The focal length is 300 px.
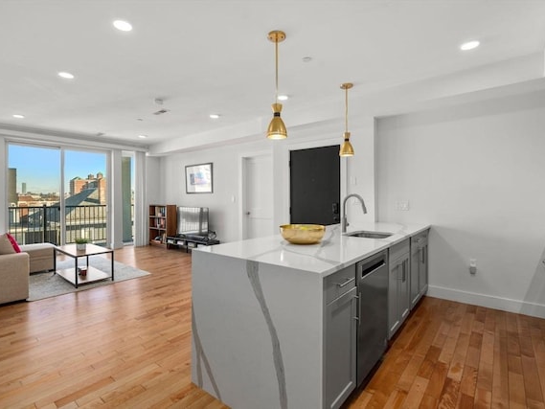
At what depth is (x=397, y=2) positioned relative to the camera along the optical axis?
199 cm

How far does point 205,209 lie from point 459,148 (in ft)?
15.4

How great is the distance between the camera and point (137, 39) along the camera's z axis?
244 centimetres

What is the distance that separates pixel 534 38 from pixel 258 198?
4.44 m

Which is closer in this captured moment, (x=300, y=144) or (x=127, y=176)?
(x=300, y=144)

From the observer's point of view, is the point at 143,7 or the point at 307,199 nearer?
the point at 143,7

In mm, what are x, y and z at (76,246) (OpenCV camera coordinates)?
(-2941, 631, 4514)

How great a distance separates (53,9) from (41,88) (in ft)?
6.39

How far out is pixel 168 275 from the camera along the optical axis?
15.3ft

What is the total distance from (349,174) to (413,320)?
1.91 metres

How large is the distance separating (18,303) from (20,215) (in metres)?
3.26

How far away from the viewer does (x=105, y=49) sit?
2608mm

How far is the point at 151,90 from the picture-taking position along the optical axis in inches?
143

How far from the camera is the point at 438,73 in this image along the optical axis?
3.11m

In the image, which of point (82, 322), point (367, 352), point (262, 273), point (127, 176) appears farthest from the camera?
point (127, 176)

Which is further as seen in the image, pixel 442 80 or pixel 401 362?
pixel 442 80

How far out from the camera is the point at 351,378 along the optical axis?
1754 mm

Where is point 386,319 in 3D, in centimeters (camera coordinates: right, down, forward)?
(85, 86, 226)

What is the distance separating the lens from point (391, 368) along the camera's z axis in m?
2.16

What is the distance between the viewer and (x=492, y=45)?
2569mm

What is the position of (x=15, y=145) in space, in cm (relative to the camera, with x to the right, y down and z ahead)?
(-485, -112, 569)

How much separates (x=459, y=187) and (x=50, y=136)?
6943mm

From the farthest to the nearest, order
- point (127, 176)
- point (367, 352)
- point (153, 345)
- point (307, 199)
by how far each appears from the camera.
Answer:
point (127, 176), point (307, 199), point (153, 345), point (367, 352)
